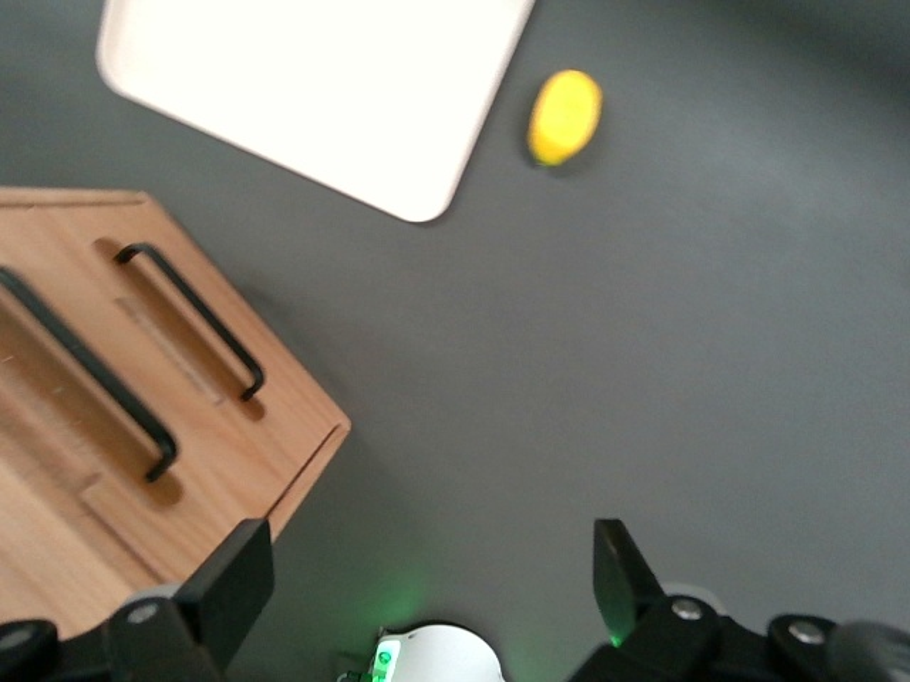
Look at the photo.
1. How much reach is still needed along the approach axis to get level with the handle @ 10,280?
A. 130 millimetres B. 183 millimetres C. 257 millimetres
B
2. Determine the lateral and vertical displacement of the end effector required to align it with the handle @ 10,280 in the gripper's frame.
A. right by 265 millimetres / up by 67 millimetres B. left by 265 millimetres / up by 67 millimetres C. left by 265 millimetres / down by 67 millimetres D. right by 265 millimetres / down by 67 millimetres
B
